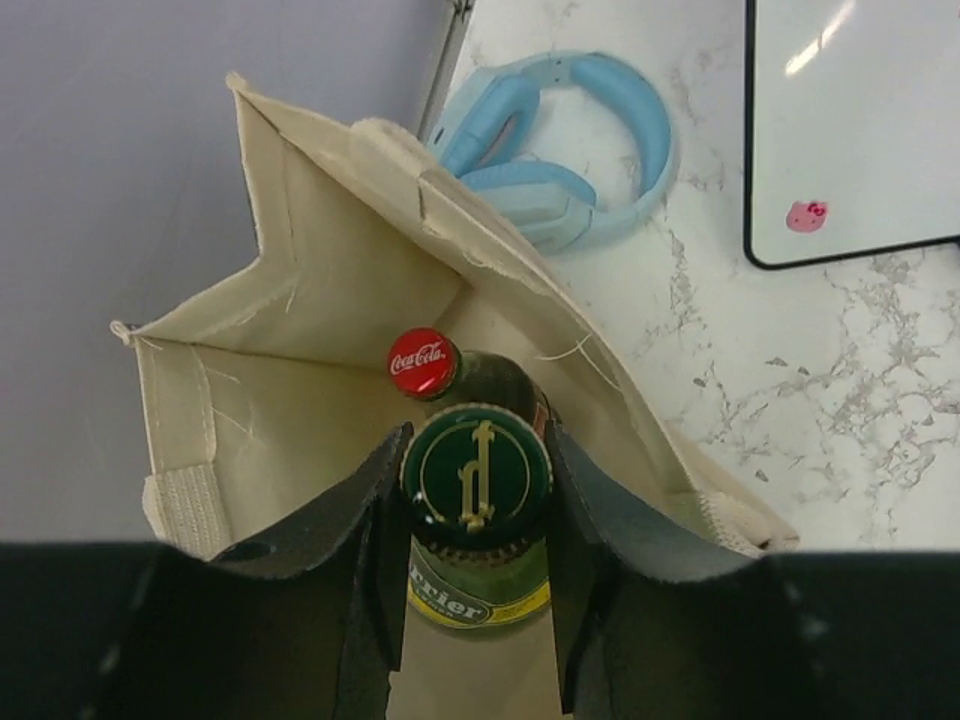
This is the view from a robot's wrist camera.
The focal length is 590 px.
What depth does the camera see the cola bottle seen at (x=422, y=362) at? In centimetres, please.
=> 22.7 cm
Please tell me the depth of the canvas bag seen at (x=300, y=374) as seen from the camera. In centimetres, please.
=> 35.1 cm
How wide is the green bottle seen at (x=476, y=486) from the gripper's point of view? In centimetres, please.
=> 2.3 cm
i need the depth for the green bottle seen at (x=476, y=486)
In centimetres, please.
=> 10.7 cm
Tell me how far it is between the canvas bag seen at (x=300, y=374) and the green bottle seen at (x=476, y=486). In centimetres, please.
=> 26.8 cm
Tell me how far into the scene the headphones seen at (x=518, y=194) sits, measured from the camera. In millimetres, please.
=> 451 mm
